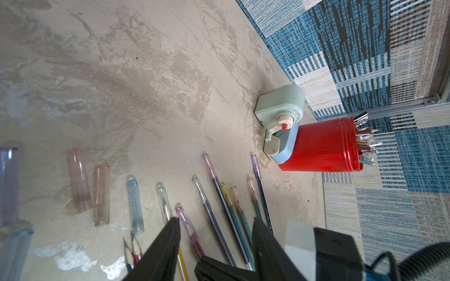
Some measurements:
The left-right offset of the pale green crank sharpener at (279, 111) with respect to the end effector is 0.116 m to the right.
Looking down the gripper's axis, the fingertips are behind the pale green crank sharpener at (279, 111) by 0.223 m.
